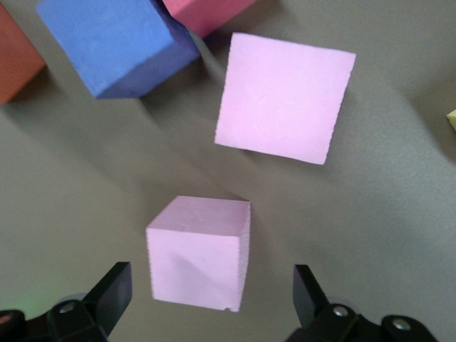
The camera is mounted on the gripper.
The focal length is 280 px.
(1) Check whether the red block @ (21, 62) sits less than 400mm away from the jaw tips. Yes or no?
Solution: yes
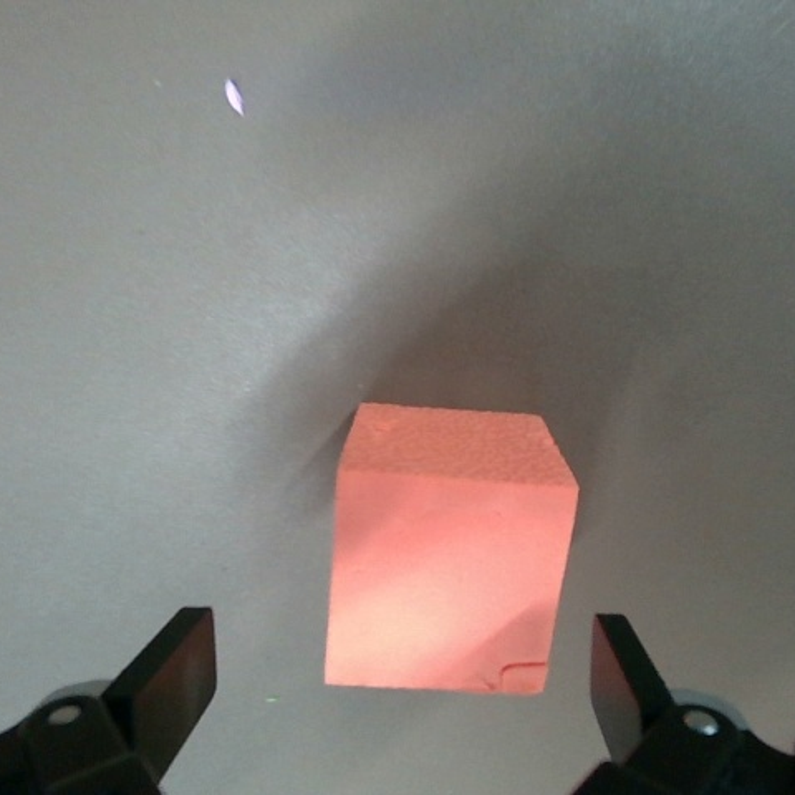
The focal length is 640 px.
(2) Check whether the orange block sits less than 70mm away from the jaw tips. Yes or no?
Solution: yes
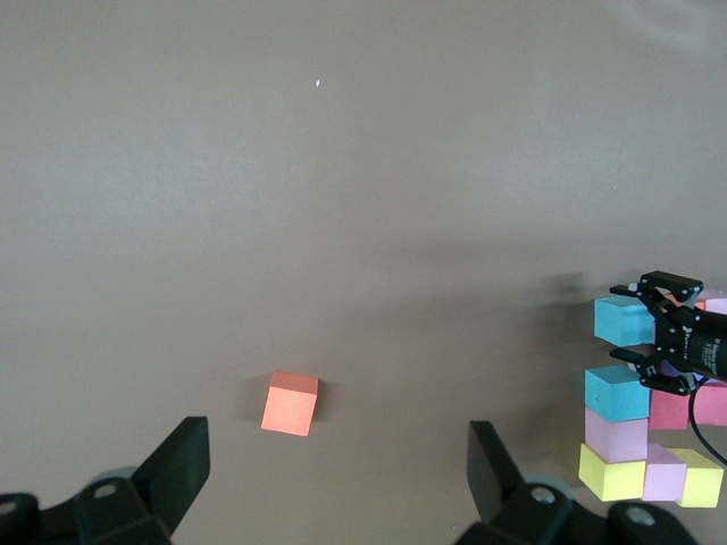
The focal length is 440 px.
(3) Check whether the orange block @ (293, 392) sits less than 210mm away from the jaw tips. Yes or no?
Solution: no
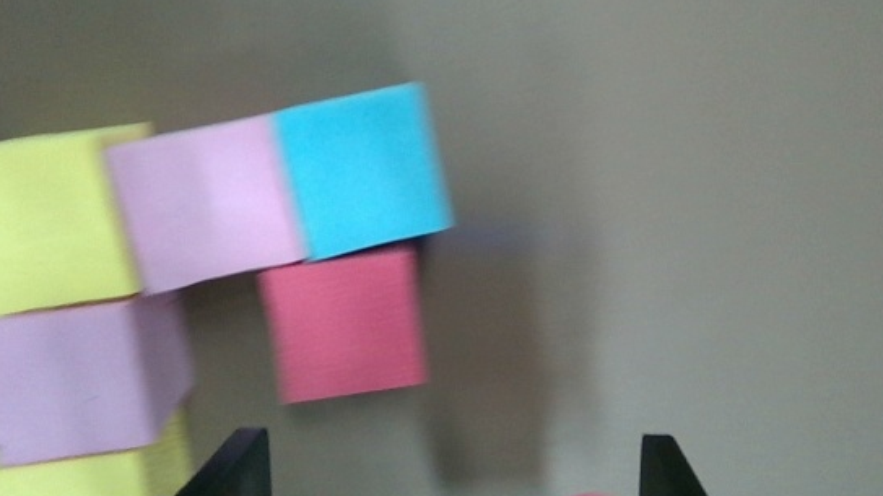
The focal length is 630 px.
(4) Check whether the pink cube @ (345, 322) sits less than 55mm away from the jaw tips. Yes or no?
Solution: no
